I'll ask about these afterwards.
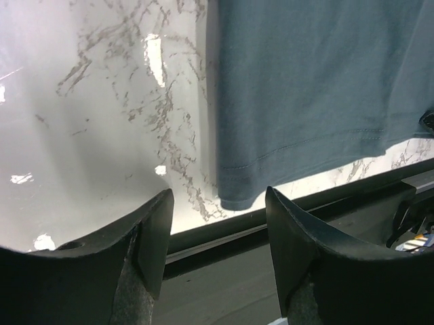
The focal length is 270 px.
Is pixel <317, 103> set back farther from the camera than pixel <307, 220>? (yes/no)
yes

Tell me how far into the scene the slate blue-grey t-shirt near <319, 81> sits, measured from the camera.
16.8 centimetres

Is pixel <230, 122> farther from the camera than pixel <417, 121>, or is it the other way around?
pixel <417, 121>

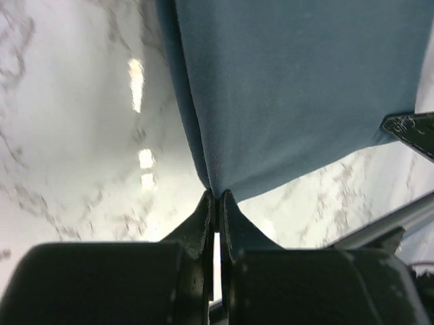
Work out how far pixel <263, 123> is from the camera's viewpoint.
19.2 centimetres

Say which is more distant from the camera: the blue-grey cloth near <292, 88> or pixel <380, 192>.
pixel <380, 192>

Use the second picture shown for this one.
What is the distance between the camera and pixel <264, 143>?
19.9 centimetres

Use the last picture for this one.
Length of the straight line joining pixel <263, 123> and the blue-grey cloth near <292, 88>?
3.6 centimetres

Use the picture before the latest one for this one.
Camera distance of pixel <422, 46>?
20.3 centimetres

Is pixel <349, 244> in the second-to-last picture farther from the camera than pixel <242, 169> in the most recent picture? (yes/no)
no

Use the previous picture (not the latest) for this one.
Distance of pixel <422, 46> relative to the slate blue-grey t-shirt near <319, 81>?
10.7 centimetres

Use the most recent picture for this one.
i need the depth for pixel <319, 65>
20.1 centimetres

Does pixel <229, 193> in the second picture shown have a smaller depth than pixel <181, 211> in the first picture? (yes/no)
yes

